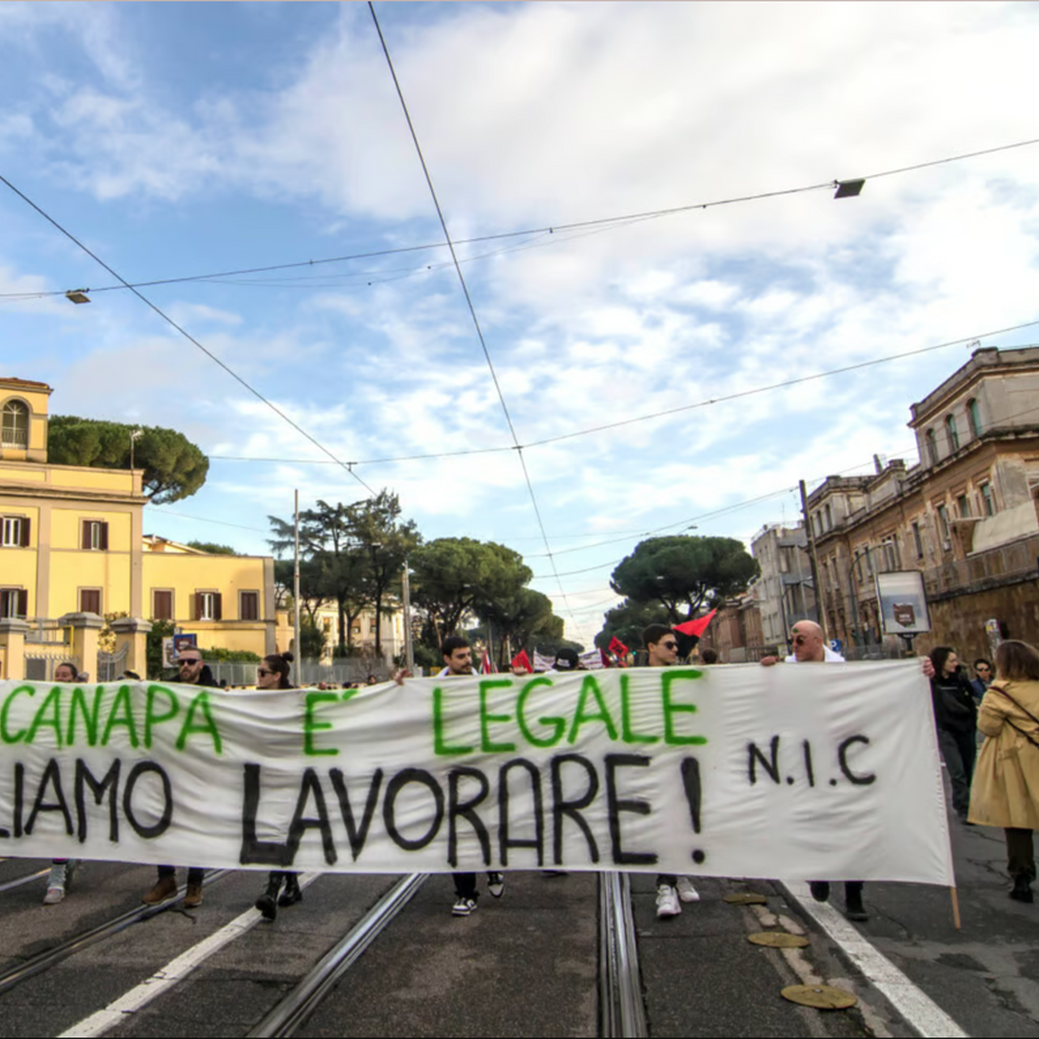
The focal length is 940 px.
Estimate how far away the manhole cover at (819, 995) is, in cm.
417.8
